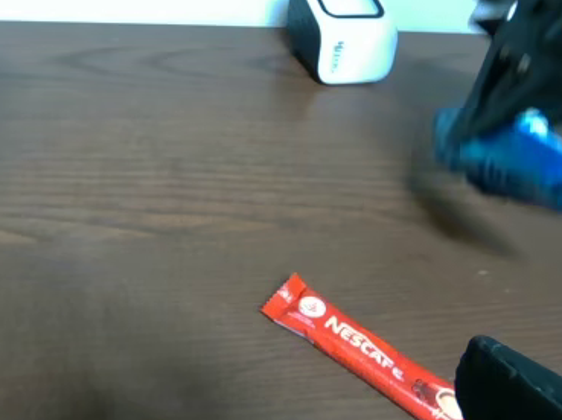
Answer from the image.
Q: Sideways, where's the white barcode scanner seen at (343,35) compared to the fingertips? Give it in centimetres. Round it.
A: 12 right
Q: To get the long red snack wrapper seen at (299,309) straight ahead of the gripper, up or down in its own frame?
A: down
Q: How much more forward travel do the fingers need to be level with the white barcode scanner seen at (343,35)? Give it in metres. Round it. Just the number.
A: 0.43
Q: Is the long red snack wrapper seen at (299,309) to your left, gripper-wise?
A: no
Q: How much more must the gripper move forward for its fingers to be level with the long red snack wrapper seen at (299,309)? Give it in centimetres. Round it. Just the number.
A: 15
